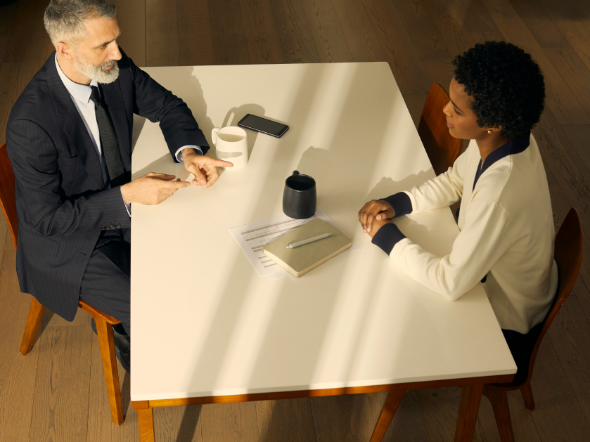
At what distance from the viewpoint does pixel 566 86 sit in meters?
3.71

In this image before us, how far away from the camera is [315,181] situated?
1.68 m

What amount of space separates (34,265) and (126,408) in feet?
2.07

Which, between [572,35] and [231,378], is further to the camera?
[572,35]

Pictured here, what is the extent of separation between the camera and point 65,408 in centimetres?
202

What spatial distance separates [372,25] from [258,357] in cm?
343

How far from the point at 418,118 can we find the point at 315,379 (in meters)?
2.48

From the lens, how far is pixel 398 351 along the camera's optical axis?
131 cm

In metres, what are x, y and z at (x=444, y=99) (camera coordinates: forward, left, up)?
(1.94, -0.51, 0.42)

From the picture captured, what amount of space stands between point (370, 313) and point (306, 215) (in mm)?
370

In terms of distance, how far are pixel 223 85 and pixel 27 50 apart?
227 centimetres

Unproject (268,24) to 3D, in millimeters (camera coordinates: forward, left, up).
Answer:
(4108, 196, 1437)

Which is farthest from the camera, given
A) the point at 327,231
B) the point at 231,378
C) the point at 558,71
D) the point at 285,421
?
the point at 558,71

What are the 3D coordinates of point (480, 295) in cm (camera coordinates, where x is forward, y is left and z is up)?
(145, -48, -19)

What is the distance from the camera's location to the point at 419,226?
1654mm

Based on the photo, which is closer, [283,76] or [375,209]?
[375,209]

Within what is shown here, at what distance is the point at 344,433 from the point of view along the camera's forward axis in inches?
79.0

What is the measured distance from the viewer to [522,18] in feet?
14.1

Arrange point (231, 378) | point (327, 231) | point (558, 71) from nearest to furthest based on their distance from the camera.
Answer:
point (231, 378) < point (327, 231) < point (558, 71)

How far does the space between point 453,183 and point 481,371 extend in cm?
65

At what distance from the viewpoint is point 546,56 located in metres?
3.96

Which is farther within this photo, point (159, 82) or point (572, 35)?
point (572, 35)

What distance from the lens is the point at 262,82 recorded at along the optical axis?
7.03 feet
